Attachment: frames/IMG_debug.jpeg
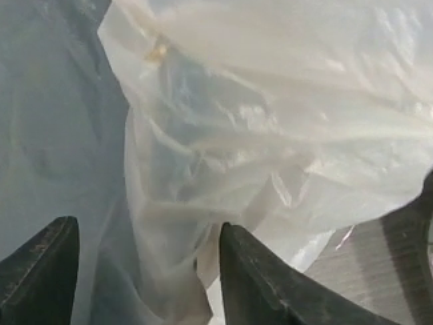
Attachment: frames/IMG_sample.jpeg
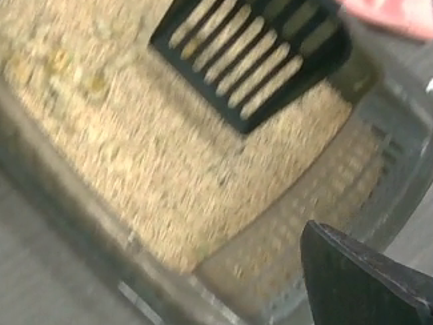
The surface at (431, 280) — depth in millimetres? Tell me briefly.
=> The surface at (431, 280) sits about 104 mm away.
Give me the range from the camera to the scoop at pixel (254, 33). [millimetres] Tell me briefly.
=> Looks like 324 mm.
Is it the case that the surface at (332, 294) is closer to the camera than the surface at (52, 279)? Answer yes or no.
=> yes
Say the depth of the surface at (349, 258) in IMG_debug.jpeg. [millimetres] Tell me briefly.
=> Roughly 399 mm from the viewpoint.
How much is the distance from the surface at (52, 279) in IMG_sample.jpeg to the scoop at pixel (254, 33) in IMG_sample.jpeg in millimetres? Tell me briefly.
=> The distance is about 222 mm.
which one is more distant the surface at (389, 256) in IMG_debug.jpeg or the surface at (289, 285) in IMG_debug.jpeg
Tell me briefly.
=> The more distant is the surface at (389, 256) in IMG_debug.jpeg.
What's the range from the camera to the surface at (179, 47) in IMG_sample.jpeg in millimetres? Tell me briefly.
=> It's about 350 mm away.
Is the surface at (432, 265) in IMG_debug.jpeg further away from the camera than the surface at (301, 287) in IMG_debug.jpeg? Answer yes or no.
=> yes
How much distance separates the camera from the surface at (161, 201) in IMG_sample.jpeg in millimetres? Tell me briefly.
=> Close to 392 mm.
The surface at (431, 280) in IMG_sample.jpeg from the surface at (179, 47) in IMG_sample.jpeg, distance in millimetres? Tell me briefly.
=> My estimate is 273 mm.
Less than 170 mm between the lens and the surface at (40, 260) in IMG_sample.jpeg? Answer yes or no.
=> no
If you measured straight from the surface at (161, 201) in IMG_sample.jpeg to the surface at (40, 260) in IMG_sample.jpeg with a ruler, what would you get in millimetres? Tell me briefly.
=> Roughly 100 mm in a straight line.
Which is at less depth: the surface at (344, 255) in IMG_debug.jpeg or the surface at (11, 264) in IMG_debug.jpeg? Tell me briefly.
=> The surface at (11, 264) in IMG_debug.jpeg is closer.
